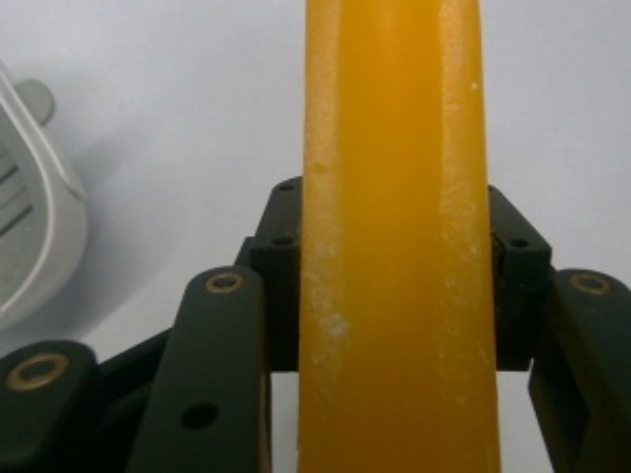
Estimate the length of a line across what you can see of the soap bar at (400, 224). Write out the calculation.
Real span ~ 3.2 cm
Endpoints: (302, 224), (488, 224)
Apparent span = 488 - 302 = 186 px
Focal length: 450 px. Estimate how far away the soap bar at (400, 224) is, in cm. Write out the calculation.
Depth = focal length * real span / apparent span = 450 * 3.2 / 186 = 7.7 cm
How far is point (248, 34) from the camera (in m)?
0.230
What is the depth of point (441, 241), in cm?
7.4
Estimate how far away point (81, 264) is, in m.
0.198
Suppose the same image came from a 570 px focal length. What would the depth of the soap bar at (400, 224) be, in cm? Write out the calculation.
Depth = focal length * real span / apparent span = 570 * 3.2 / 186 = 9.8 cm
